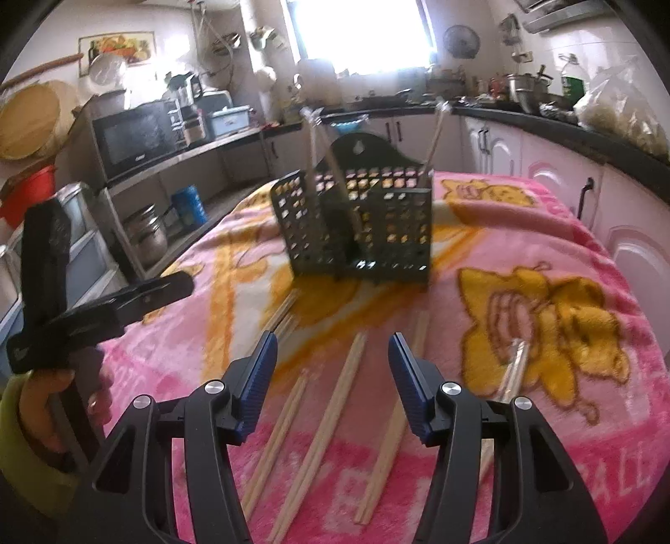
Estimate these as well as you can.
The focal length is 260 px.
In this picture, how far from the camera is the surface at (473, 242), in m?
The distance between the lens and the surface at (473, 242) is 0.319 metres.
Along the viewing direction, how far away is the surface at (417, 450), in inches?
The camera sees the surface at (417, 450) at a depth of 5.5 inches.
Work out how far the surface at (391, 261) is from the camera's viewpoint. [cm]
Measured from the camera, the surface at (391, 261) is 27.2 centimetres away.
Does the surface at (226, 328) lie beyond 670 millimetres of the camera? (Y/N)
N
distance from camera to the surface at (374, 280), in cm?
The surface at (374, 280) appears at a camera distance of 29.5 centimetres.
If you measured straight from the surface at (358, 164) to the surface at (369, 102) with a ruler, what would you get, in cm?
Measured point to point, the surface at (358, 164) and the surface at (369, 102) are 151.1 centimetres apart.
